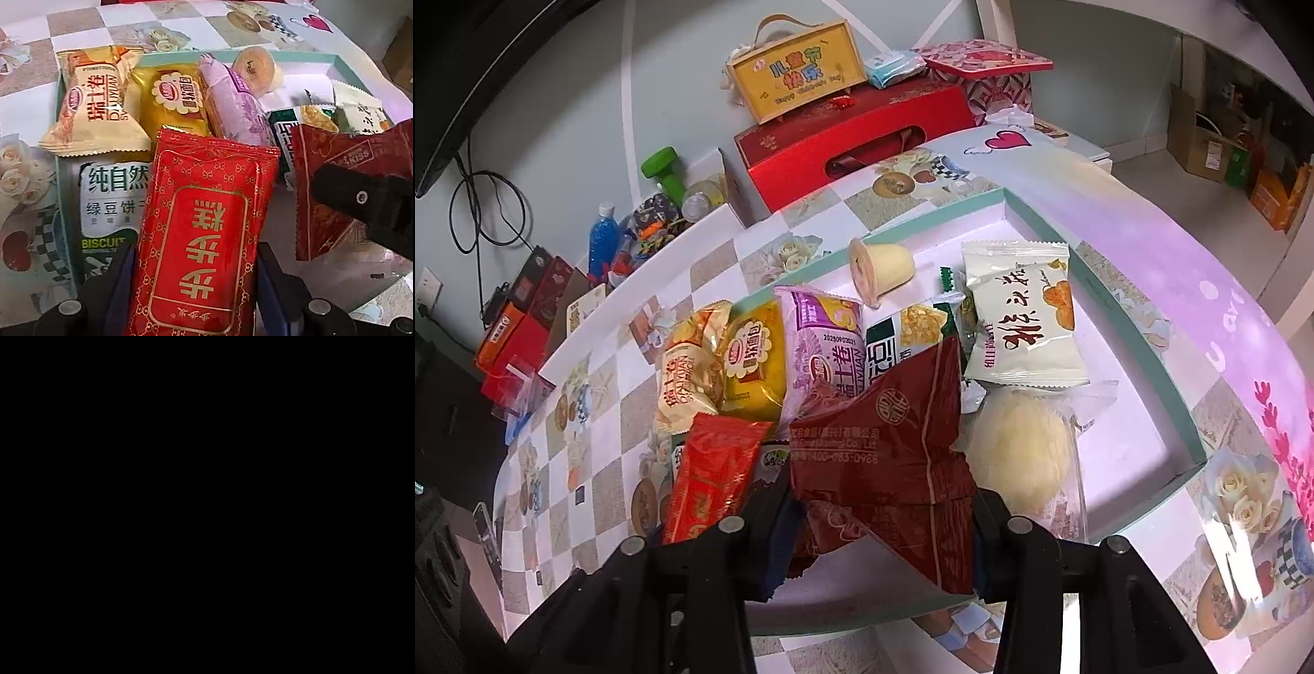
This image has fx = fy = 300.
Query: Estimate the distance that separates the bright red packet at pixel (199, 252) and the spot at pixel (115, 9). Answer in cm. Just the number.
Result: 31.3
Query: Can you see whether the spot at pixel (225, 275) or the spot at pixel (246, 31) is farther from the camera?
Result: spot at pixel (246, 31)
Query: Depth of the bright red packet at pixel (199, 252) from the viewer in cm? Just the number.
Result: 11.6
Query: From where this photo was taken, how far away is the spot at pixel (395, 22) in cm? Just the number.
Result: 128.8
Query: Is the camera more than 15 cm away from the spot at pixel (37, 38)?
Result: yes
